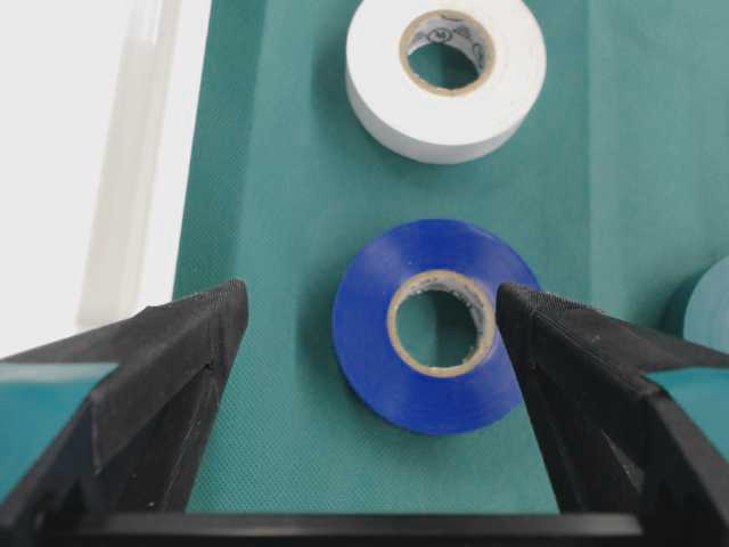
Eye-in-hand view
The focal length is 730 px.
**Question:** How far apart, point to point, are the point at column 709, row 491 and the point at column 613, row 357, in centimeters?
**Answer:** 2.7 cm

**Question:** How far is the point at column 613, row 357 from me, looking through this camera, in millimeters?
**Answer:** 108 mm

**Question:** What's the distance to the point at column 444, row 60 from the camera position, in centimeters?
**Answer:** 29.5 cm

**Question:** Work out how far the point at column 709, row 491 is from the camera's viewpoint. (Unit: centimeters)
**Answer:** 8.5 cm

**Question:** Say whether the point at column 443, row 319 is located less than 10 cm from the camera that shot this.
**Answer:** No

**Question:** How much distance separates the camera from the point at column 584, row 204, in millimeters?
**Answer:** 281 mm

